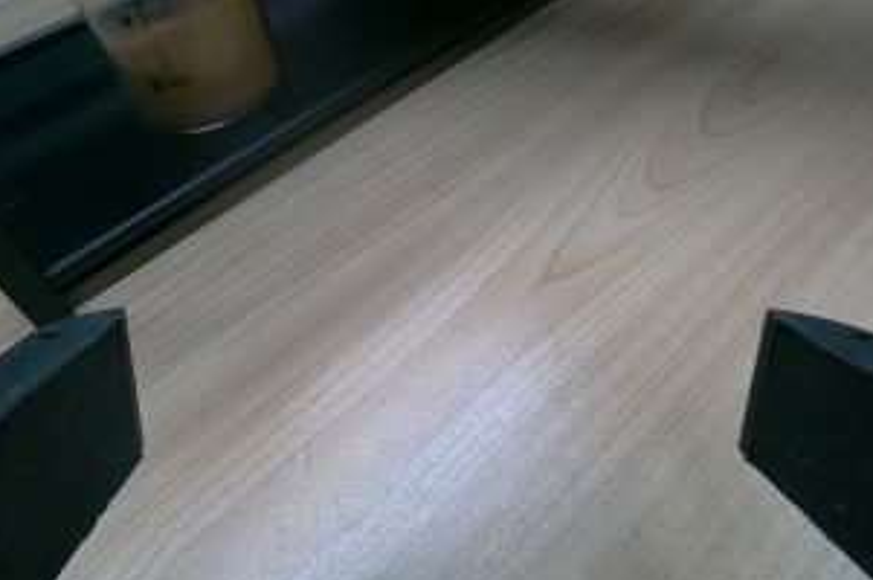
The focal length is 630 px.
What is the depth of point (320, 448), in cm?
11.7
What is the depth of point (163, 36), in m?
0.170
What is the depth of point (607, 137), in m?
0.167
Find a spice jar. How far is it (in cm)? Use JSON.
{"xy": [187, 36], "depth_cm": 17.2}
